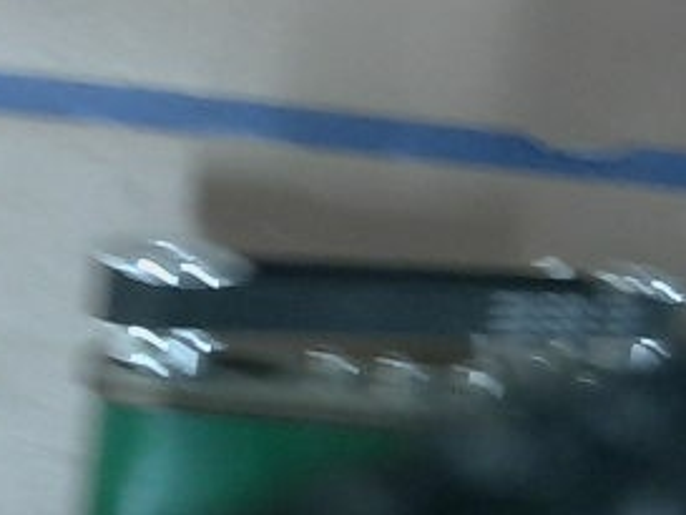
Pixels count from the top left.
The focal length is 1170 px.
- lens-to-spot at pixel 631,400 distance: 6.7 inches
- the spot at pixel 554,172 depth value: 11.1 inches
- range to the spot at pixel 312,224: 11.1 inches
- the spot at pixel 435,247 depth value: 11.2 inches
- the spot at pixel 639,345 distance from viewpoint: 9.7 inches
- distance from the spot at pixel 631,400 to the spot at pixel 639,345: 3.1 inches
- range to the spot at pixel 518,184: 11.1 inches
